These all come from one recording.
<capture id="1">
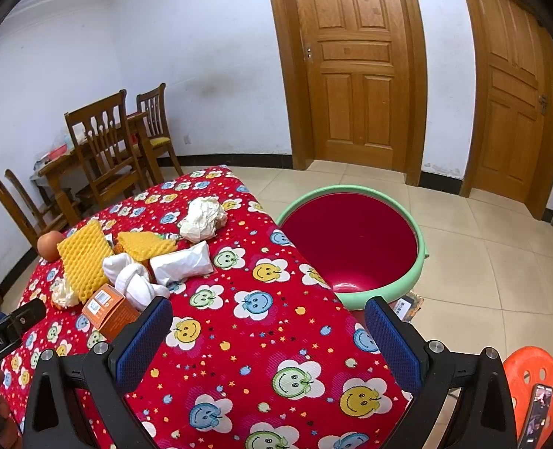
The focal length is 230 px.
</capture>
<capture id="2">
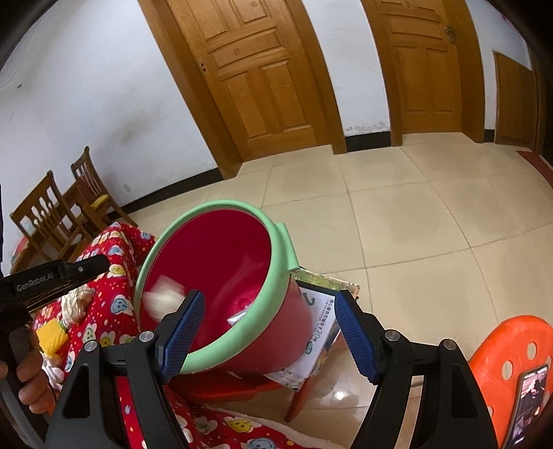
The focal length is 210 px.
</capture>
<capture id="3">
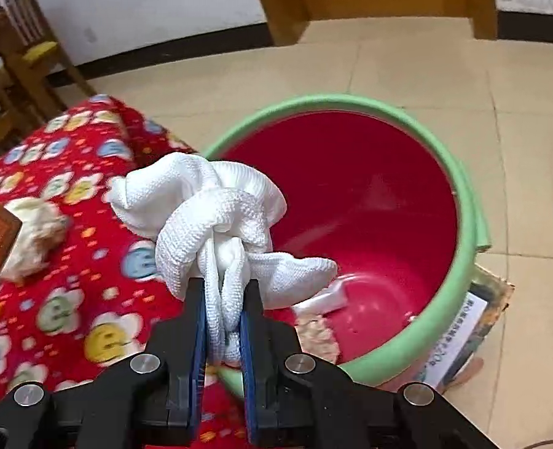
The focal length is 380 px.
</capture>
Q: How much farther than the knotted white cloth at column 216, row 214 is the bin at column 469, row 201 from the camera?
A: around 0.11 m
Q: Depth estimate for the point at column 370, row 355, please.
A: around 0.18 m
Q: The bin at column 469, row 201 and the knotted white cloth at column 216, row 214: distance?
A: around 0.18 m
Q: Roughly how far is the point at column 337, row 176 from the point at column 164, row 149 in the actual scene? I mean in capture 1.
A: around 1.37 m
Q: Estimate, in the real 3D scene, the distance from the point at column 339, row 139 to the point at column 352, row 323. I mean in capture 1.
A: around 1.78 m
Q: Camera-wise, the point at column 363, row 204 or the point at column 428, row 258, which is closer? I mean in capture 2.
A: the point at column 428, row 258
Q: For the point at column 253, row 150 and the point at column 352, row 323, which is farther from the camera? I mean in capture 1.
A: the point at column 253, row 150
